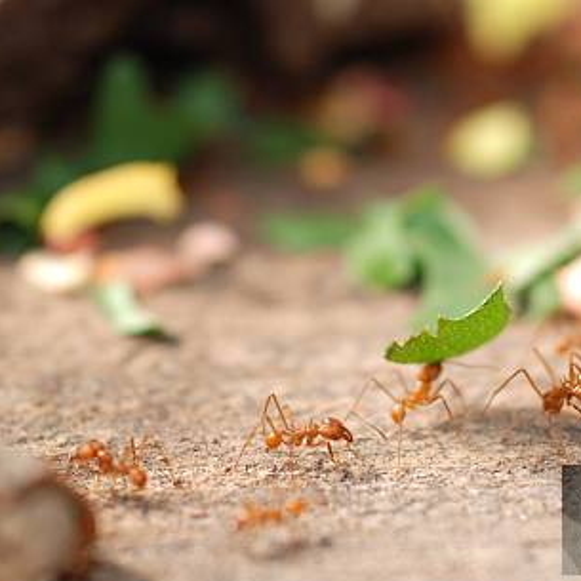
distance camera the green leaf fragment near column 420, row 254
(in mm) roughly 239 mm
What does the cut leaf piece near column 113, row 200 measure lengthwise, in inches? roughly 0.6 in
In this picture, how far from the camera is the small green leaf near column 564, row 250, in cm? roughly 23.1 cm
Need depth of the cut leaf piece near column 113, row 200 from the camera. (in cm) roughly 25.2 cm
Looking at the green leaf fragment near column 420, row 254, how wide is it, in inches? roughly 0.4 in
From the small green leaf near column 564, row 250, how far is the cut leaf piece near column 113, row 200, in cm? roughly 5.6 cm
